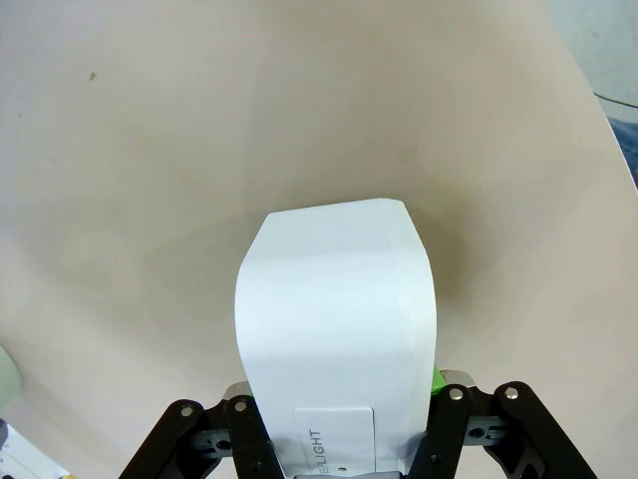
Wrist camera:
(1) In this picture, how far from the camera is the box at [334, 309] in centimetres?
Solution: 7.9
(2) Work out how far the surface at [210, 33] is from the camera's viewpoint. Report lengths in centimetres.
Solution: 11.8
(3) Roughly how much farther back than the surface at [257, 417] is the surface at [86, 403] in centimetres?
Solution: 13.5
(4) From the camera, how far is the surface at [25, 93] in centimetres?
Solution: 12.8
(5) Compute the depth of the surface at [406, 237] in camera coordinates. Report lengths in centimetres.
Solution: 9.0
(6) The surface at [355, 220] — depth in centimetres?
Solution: 10.5
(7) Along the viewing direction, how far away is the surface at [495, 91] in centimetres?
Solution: 12.0
